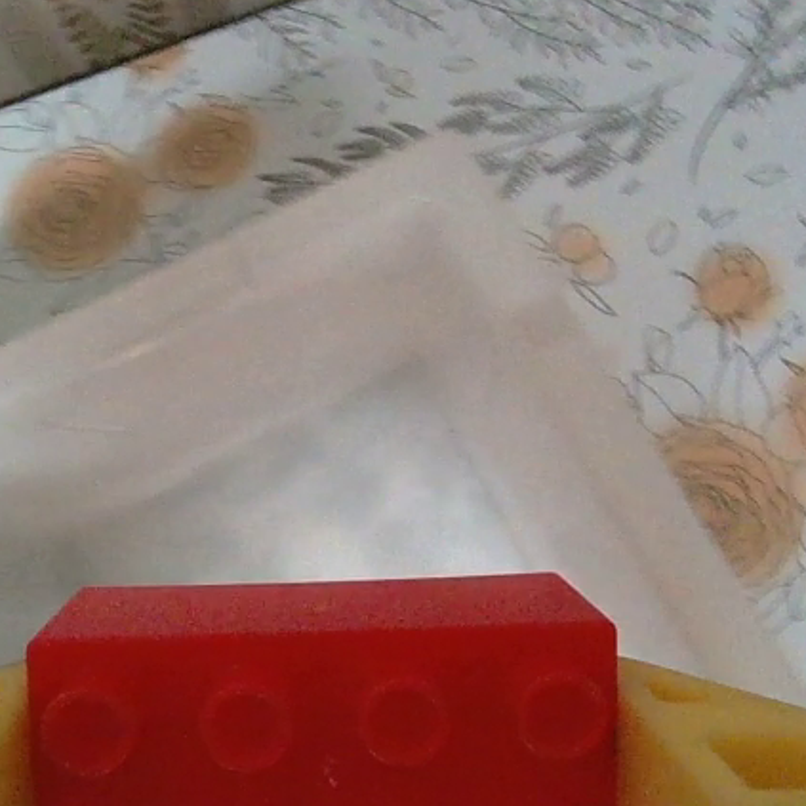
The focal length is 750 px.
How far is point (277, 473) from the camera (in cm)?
18.1
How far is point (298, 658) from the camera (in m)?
0.072
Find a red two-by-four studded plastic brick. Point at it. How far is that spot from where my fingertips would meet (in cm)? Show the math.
Where the fingertips would meet: pixel (323, 700), depth ~ 9.3 cm
Red two-by-four studded plastic brick: pixel (408, 726), depth ~ 7.2 cm
Forward = object depth - fingertip depth = 7.2 - 9.3 = -2.1 cm
Right of the fingertips ~ 0.8 cm
Down from the fingertips ~ -0.6 cm
Distance = sqrt(forward**2 + right**2 + down**2) = sqrt((-2.1)**2 + 0.8**2 + (-0.6)**2) = 2.3 cm
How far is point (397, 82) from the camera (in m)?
0.205
